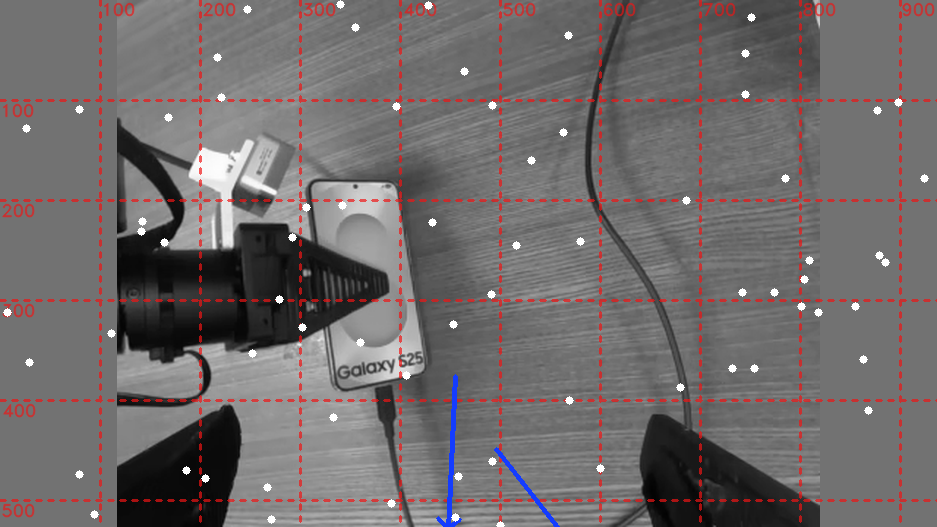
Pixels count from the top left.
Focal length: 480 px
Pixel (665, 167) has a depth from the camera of 0.31 metres.
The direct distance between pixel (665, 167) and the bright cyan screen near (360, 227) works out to 0.20 metres.
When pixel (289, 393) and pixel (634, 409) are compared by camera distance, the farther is pixel (289, 393).
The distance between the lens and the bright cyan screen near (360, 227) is 0.33 metres.
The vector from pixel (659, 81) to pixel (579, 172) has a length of 0.08 metres.
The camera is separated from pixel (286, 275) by 0.25 metres.
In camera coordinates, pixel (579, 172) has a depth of 0.32 metres.
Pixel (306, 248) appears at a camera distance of 0.26 metres.
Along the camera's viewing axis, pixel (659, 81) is 0.31 metres out.
